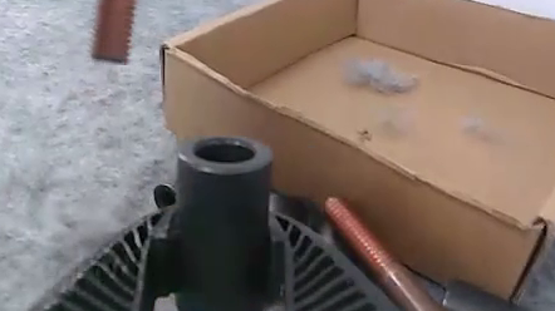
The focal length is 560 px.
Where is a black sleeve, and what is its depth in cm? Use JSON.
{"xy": [221, 181], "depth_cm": 10.3}
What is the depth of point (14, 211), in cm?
21.0
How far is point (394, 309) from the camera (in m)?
0.089
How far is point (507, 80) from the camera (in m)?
0.279
